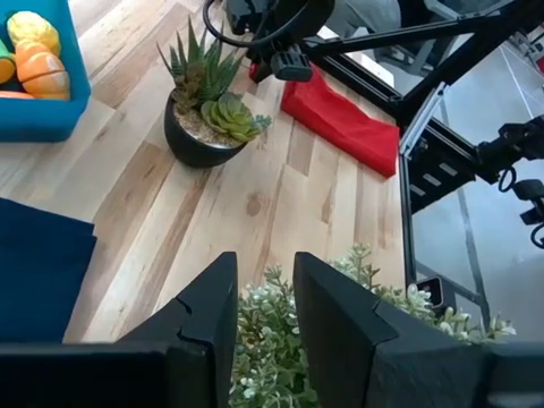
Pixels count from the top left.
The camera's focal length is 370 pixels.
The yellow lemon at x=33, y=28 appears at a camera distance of 35.0 cm.
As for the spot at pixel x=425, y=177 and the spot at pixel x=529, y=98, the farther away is the spot at pixel x=529, y=98.
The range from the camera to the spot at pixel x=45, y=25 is 35.8 cm.
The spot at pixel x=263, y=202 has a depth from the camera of 47.1 cm.
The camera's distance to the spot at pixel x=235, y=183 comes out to 46.1 cm.
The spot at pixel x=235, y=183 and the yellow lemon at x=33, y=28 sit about 27.1 cm from each other.
